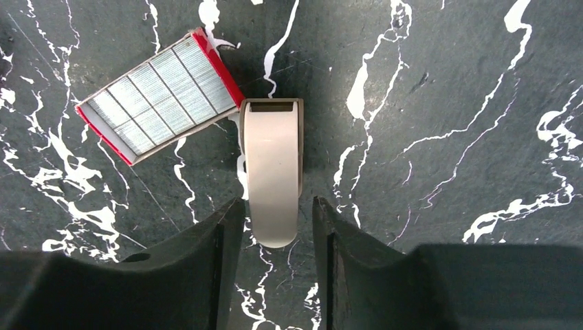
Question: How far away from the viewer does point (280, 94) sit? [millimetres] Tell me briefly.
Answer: Roughly 142 millimetres from the viewpoint.

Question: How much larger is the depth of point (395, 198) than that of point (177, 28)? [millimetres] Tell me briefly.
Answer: 51 millimetres more distance.

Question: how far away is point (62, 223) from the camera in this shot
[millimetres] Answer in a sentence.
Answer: Point (62, 223) sits about 191 millimetres away.

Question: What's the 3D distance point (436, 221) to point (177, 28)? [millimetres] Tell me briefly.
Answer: Straight line: 179 millimetres.

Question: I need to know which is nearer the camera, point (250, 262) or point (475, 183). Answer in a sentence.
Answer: Point (475, 183) is in front.

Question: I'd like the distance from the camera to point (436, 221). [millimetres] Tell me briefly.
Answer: Approximately 187 millimetres.

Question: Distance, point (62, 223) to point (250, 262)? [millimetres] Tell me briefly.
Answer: Around 125 millimetres, point to point.

